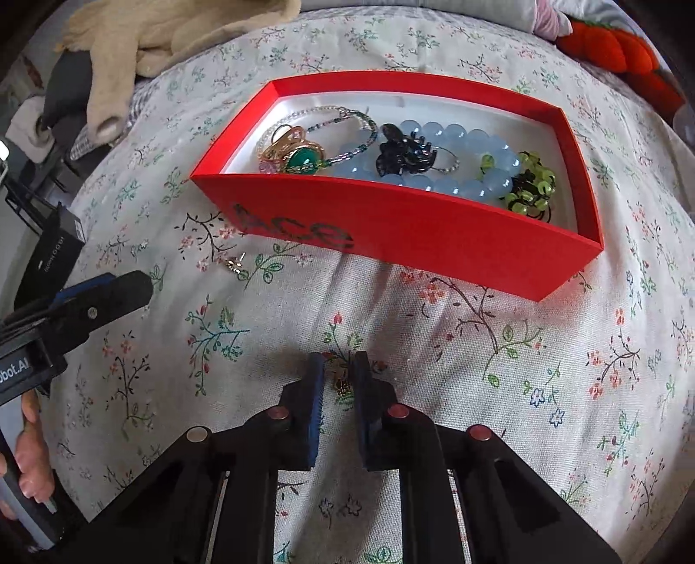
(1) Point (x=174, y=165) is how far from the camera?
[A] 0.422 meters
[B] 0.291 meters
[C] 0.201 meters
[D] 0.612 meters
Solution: C
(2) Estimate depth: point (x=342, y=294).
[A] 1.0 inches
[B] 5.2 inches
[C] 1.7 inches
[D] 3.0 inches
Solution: B
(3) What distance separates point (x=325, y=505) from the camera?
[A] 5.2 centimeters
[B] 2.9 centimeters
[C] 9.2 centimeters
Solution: C
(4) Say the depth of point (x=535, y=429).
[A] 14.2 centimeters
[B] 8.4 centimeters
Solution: B
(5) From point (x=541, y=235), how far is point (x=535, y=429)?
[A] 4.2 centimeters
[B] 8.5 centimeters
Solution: B
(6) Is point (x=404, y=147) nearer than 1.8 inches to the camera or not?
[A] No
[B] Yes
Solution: A
